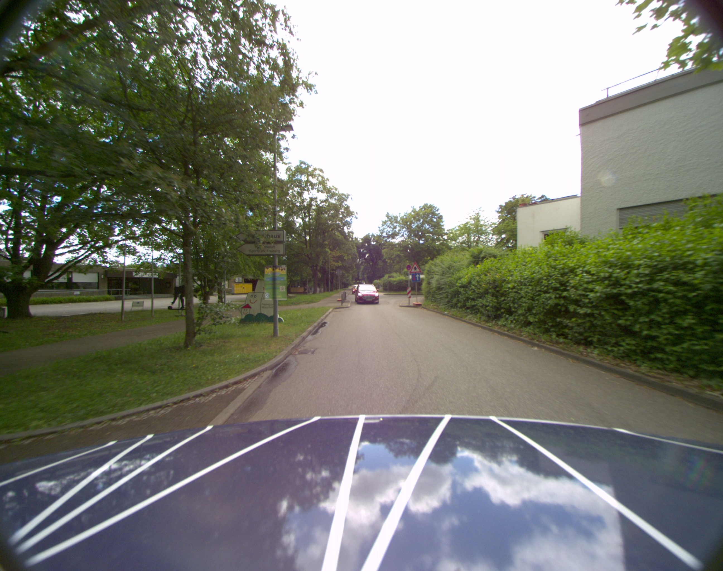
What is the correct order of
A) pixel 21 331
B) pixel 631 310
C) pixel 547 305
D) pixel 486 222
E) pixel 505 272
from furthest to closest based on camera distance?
pixel 486 222, pixel 21 331, pixel 505 272, pixel 547 305, pixel 631 310

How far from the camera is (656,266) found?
13.4ft

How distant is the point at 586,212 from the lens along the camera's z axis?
10.1 m

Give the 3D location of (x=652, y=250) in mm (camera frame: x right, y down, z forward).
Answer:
(4793, -631, 4198)

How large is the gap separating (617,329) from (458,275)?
777 centimetres

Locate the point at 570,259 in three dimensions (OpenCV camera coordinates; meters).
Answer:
(5.19, -0.71, 6.34)

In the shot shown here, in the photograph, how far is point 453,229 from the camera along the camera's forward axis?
42764 mm

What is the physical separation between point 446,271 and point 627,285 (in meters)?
10.1

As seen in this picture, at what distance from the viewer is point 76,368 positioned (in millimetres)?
4986

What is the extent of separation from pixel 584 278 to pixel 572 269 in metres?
0.35

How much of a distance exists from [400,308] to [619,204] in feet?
37.2

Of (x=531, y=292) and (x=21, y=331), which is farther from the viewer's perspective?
(x=21, y=331)

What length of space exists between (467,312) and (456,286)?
1422 mm

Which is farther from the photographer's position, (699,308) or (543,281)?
(543,281)

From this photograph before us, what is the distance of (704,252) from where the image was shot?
344cm

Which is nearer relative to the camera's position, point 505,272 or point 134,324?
point 505,272

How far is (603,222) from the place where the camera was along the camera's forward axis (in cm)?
975

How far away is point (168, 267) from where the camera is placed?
21.1 m

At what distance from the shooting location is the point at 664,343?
3694 mm

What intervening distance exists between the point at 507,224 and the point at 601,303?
40036mm

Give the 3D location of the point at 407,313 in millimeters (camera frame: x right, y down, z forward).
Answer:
(2432, 1404, 13966)

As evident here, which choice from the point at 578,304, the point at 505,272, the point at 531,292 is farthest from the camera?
the point at 505,272

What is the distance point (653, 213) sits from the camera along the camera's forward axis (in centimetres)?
895
